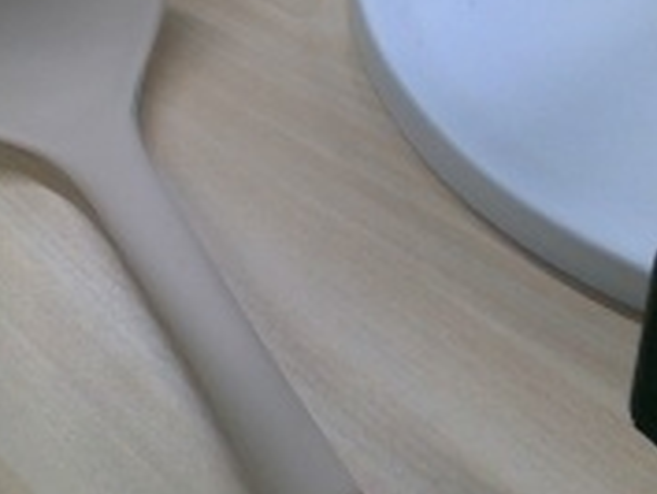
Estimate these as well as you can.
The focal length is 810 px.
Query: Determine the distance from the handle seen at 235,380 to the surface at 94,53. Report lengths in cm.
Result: 8.9 cm
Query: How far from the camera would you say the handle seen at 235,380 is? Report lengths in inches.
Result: 6.1 in
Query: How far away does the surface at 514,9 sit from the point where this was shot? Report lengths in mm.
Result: 192 mm
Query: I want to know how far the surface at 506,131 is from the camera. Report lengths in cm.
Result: 17.3 cm
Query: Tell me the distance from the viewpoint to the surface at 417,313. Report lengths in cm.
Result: 16.3 cm
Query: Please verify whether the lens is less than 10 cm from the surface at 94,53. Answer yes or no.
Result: no
